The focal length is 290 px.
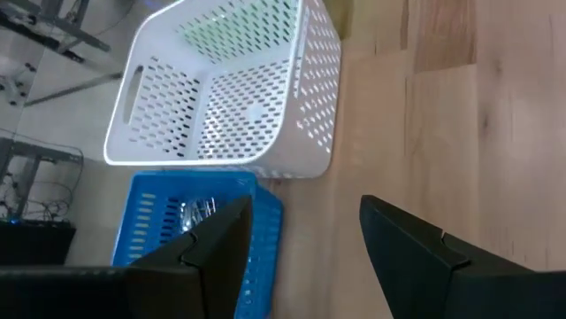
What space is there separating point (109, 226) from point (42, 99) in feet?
8.79

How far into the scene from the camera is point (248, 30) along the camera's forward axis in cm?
26.6

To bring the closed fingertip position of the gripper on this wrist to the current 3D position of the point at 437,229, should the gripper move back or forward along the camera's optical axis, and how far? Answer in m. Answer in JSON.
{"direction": "back", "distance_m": 0.034}

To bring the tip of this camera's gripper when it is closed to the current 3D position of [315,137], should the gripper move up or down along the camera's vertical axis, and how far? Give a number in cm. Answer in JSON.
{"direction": "up", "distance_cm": 3.5}

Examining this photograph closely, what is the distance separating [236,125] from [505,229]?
232mm

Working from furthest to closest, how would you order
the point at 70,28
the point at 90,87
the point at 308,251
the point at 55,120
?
the point at 55,120 → the point at 90,87 → the point at 70,28 → the point at 308,251

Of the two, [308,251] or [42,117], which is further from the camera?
[42,117]

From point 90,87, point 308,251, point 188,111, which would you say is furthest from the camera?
point 90,87

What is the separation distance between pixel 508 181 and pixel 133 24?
129.68 inches

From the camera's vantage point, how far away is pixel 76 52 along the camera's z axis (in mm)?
3257

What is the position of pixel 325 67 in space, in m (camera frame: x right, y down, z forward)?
(0.030, -0.069, 0.209)

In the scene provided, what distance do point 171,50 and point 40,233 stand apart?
254.7cm

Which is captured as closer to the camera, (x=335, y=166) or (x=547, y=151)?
(x=547, y=151)

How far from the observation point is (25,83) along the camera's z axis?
3613mm

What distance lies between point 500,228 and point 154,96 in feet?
1.00

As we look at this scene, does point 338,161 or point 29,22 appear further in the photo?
point 29,22

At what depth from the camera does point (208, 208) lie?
0.27 metres

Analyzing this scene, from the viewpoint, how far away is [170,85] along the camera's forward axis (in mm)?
305

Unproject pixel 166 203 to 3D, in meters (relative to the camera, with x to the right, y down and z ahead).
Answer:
(-0.121, 0.043, 0.293)

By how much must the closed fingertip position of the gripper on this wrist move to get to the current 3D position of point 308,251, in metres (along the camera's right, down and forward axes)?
(0.008, 0.048, 0.107)

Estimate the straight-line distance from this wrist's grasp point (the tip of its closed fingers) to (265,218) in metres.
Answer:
0.10

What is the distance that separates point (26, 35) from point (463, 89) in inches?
157.65

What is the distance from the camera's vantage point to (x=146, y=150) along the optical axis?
0.922ft

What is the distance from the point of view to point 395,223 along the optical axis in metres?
0.08

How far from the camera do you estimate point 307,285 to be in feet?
0.69

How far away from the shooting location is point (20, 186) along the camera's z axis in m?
2.46

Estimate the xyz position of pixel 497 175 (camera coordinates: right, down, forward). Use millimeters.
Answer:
(124, 8, 164)
